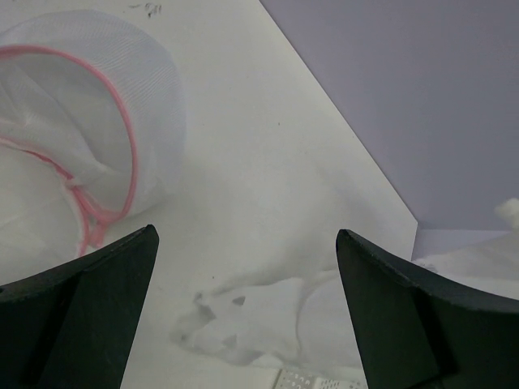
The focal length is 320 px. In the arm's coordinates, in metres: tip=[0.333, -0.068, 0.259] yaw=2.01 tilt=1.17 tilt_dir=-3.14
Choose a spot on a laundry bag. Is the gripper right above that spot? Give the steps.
Laundry bag: at (92, 97)
Going straight down, the gripper lands at: (83, 229)
Gap right in the image ≈ -0.003 m
Gap up in the image ≈ 0.137 m
Image right, in the arm's axes = (cos(yaw), sin(yaw)) = (cos(2.01), sin(2.01)) = (-0.425, 0.905)
Image up, in the arm's axes = (-sin(yaw), cos(yaw)) = (-0.905, -0.425)
Move = gap right * image right + gap up * image up = -0.003 * (-0.425, 0.905) + 0.137 * (-0.905, -0.425) = (-0.123, -0.061) m
Target = tip + move = (0.333, -0.068) + (-0.123, -0.061) = (0.210, -0.129) m
Length of the move = sqrt((-0.123)^2 + (-0.061)^2) = 0.137 m
Lined up (within 0.02 m)? 0.137 >= 0.02, so no
